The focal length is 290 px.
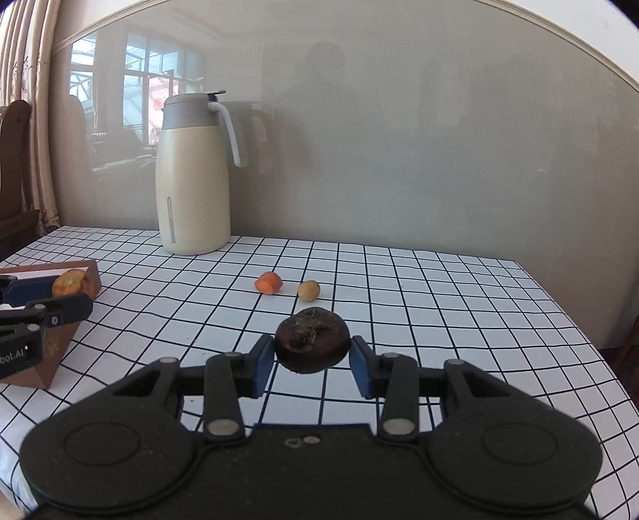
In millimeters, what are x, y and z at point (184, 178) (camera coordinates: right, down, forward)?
(-203, -147, 424)

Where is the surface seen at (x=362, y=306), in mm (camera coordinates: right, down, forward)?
(63, 44, 373)

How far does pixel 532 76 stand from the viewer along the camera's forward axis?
375 mm

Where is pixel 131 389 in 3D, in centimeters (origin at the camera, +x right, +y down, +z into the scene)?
(-5.2, 3.4, 6.9)

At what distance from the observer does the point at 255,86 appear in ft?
1.552

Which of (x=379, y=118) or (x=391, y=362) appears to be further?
(x=379, y=118)

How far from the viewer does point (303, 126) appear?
49.9cm

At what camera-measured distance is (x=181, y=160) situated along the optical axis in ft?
1.354

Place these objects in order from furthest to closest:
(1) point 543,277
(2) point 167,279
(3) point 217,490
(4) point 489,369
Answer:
(1) point 543,277 → (2) point 167,279 → (4) point 489,369 → (3) point 217,490

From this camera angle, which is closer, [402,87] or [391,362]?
[391,362]

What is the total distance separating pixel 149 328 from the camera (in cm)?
30.5

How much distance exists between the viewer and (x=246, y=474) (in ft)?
0.143

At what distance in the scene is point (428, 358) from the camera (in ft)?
0.939

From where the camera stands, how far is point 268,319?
0.339 meters

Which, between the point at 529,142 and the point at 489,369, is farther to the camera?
the point at 529,142

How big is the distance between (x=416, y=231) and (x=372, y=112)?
241 mm

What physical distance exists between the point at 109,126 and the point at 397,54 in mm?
650

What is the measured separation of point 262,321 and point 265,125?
1.223 feet

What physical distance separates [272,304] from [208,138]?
281 millimetres

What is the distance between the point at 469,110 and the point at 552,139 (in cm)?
21.1

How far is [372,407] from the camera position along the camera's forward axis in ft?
0.760

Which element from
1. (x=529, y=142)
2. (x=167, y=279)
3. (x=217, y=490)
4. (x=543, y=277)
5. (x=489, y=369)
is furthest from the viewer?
(x=543, y=277)

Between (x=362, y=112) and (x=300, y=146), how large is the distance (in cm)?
13.2
